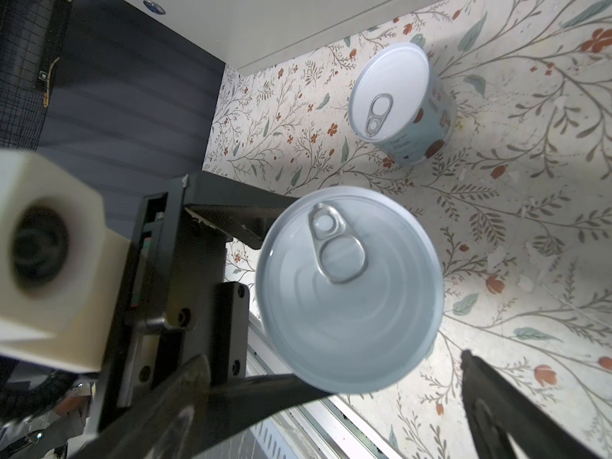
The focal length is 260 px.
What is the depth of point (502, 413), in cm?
7.1
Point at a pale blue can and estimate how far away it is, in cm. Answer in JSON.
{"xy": [404, 107], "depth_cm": 19.4}
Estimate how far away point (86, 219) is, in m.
0.073
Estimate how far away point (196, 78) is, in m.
0.656
